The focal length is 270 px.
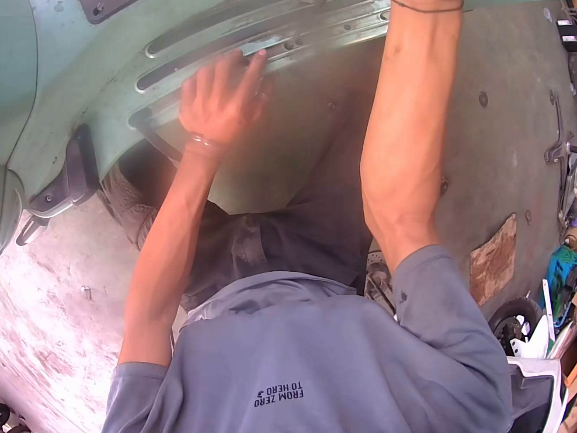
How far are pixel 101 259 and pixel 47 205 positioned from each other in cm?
53.4

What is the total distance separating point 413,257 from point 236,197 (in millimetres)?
554

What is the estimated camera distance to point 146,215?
1.358ft

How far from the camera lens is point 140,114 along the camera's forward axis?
0.918 ft

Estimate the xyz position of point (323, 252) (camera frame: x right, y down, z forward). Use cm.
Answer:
(6.2, 6.3, 46.9)

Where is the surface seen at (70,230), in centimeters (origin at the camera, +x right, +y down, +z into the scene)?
(-67.7, 4.4, 64.4)

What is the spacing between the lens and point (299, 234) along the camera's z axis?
1.563ft

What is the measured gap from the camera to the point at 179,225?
1.026 ft

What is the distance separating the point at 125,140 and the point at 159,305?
0.212 meters

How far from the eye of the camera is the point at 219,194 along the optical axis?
713 mm

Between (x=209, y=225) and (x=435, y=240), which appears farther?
(x=209, y=225)

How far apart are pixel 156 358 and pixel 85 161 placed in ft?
0.842

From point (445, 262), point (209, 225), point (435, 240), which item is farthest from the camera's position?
point (209, 225)

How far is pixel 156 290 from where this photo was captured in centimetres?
28.4

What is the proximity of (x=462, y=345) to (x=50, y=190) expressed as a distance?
20.11 inches

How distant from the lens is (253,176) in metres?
0.704

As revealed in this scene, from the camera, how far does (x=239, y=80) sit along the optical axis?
27.0cm

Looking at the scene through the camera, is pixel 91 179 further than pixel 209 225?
No

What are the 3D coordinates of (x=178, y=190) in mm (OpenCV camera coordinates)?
(-141, -35, 326)

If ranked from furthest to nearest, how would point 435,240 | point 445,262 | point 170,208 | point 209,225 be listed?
point 209,225
point 170,208
point 435,240
point 445,262

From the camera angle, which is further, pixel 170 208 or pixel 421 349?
pixel 170 208

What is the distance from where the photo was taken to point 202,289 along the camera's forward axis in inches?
17.63

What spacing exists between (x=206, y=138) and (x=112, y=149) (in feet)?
0.406
